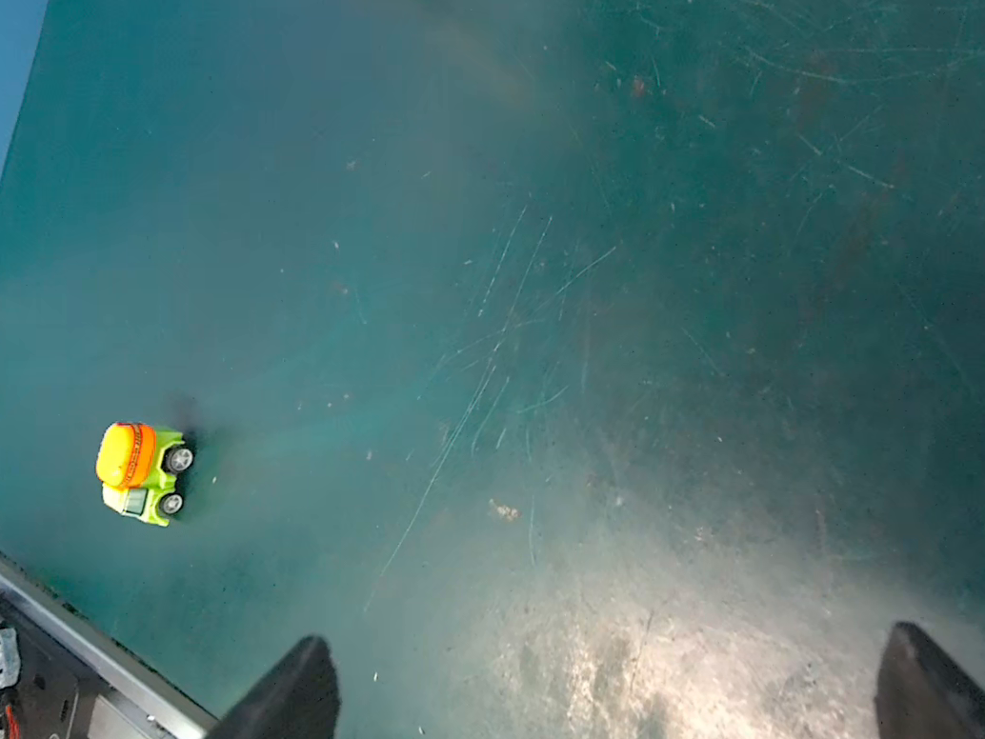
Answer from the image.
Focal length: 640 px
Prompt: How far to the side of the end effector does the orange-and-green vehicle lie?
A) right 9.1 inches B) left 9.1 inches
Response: B) left 9.1 inches

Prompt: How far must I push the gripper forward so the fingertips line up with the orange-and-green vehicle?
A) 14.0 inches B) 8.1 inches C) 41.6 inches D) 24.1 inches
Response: B) 8.1 inches

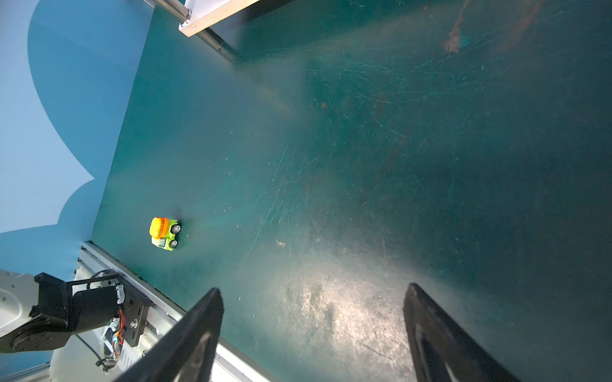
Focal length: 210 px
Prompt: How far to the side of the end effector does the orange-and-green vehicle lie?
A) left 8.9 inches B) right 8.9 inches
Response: A) left 8.9 inches

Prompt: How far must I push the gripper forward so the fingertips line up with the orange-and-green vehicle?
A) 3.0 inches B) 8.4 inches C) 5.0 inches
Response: B) 8.4 inches

